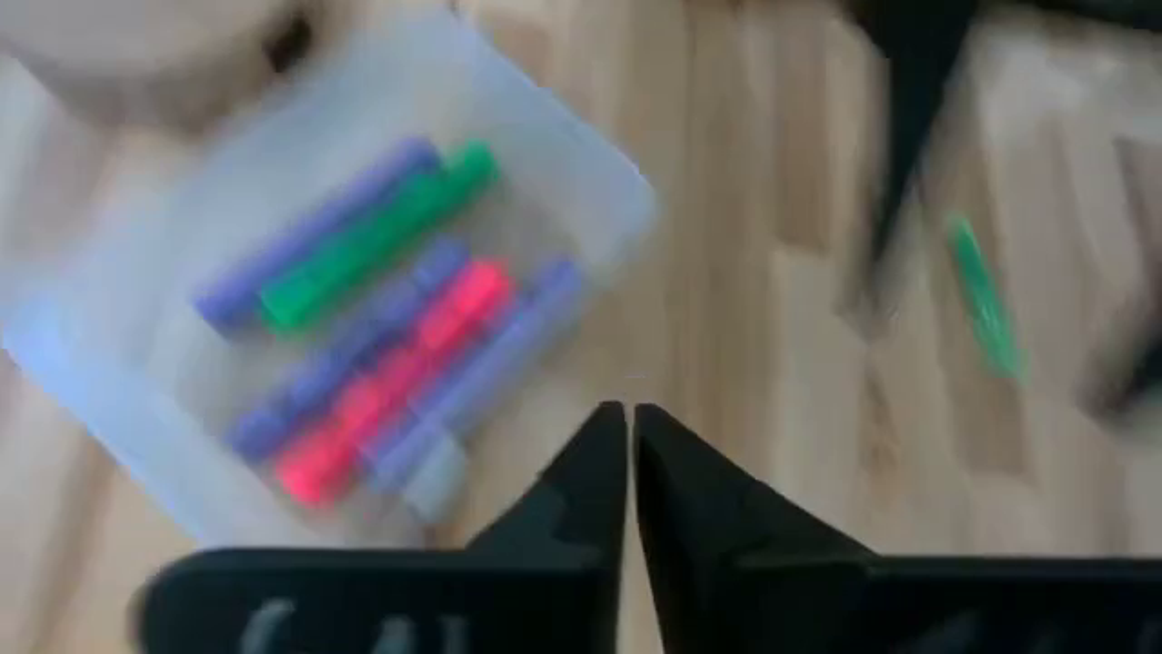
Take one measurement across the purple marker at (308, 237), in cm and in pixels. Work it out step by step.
Physical size ~ 11.2 cm
Opposite edges: (207, 318), (429, 142)
Size in pixels = sqrt((429 - 207)**2 + (318 - 142)**2) = 283 px
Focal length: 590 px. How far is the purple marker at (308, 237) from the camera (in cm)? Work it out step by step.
Depth = focal length * physical size / size in pixels = 590 * 11.2 / 283 = 23.3 cm
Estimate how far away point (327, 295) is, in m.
0.233
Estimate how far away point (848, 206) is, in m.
0.297
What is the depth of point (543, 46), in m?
0.297
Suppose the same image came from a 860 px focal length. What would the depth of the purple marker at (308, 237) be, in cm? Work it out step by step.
Depth = focal length * physical size / size in pixels = 860 * 11.2 / 283 = 34.0 cm
